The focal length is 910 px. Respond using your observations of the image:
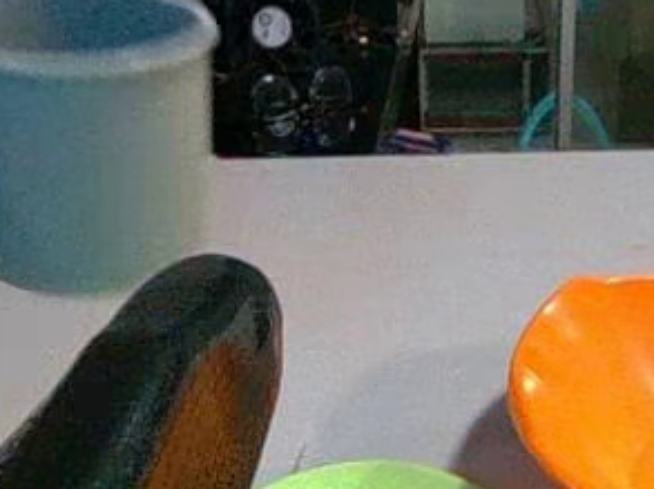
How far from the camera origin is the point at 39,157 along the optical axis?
26.9cm

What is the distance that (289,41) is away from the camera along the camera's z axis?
1.01 meters

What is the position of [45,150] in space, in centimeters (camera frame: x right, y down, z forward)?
(-7.8, -2.6, 26.7)

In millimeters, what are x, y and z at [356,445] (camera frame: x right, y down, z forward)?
(13, 84, 382)

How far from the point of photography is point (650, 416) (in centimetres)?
36.6

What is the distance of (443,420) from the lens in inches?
15.46

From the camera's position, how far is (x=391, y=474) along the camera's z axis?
340mm

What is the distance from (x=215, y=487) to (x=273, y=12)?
37.86 inches

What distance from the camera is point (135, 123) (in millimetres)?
271

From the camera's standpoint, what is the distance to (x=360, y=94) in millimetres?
999

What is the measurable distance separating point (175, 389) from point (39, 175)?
0.697 feet

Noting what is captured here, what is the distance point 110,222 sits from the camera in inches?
11.15

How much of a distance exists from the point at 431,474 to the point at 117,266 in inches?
5.44

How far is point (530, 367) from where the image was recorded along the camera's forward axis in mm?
340

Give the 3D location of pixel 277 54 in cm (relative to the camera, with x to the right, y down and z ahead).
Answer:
(-5.2, -21.0, 101.4)

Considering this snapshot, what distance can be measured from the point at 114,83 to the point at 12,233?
0.06 meters
